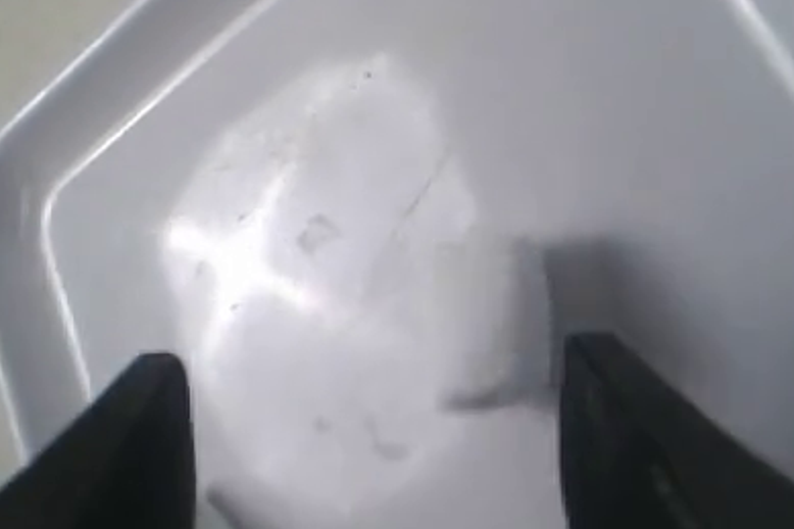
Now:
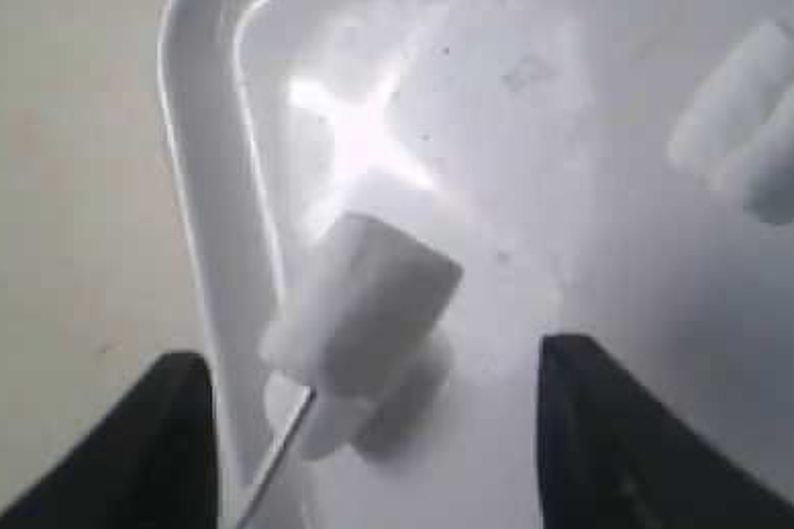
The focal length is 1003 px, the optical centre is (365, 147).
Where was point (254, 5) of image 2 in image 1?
[57, 187]
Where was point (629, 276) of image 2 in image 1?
[437, 432]
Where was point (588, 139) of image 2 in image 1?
[383, 295]
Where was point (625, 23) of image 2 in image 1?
[400, 176]
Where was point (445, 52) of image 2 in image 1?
[242, 218]
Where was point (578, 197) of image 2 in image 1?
[381, 354]
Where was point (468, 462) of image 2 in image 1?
out of view
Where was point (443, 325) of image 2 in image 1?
[273, 504]
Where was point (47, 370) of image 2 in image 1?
out of view
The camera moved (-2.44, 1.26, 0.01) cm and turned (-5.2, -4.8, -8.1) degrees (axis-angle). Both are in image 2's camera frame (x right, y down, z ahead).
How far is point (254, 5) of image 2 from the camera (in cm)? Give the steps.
Same point in image 1: (57, 187)
Lens distortion: small
Corrected for the turn = (57, 187) rotated by (5.2, 4.8, 8.1) degrees = (150, 59)
Parallax in x = 150 - 254 = -104 px
Pixels from centre = 150 - 365 = -215 px
Depth = (focal length * move right - pixels from centre * move ahead) / parallax = (1003 * (-2.44) - (-215) * 0.01) / (-104) = (-2447.32 - (-2.15)) / (-104) = -2445.17 / (-104) = 23.5 cm
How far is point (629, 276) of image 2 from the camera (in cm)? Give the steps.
Same point in image 1: (437, 432)
Lens distortion: small
Corrected for the turn = (437, 432) rotated by (5.2, 4.8, 8.1) degrees = (485, 351)
Parallax in x = 485 - 629 = -144 px
Pixels from centre = 485 - 365 = 120 px
Depth = (focal length * move right - pixels from centre * move ahead) / parallax = (1003 * (-2.44) - 120 * 0.01) / (-144) = (-2447.32 - 1.2) / (-144) = -2448.52 / (-144) = 17.0 cm
